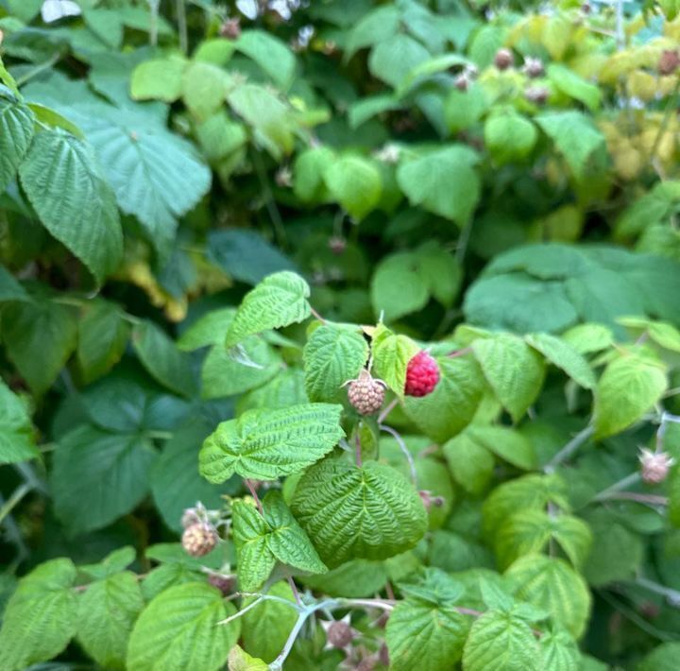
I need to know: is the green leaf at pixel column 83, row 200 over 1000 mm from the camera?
no
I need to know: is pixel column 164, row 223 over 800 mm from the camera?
no
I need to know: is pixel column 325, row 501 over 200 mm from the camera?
yes
